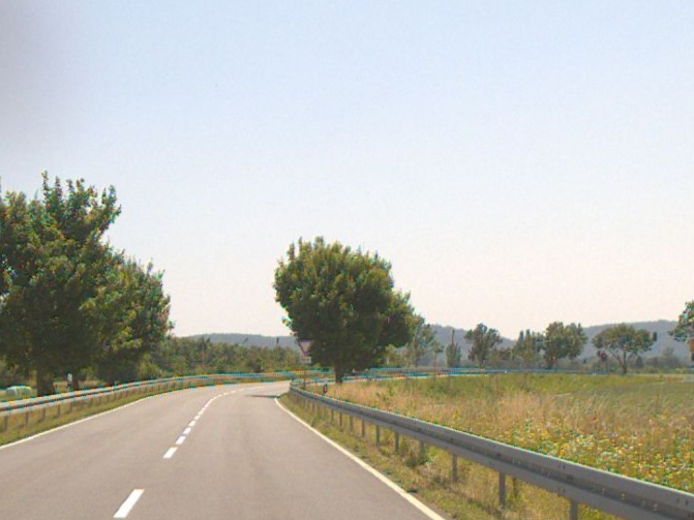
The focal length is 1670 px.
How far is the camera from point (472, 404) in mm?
34250

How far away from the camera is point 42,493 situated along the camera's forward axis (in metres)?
19.9

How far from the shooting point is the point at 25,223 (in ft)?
237

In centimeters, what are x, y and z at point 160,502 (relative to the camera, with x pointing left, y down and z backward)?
(209, 261, -1862)

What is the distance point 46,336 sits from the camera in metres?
71.5

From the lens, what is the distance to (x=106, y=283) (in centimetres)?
7445

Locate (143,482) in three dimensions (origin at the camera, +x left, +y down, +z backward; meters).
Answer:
(2.74, 2.84, -22.22)

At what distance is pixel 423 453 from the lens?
26554 mm

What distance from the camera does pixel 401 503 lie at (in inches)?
758

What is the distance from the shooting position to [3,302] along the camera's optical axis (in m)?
69.7

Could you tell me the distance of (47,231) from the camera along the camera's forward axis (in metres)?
71.7

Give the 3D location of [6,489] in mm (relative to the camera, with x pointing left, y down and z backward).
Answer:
(4291, 2748, -20764)
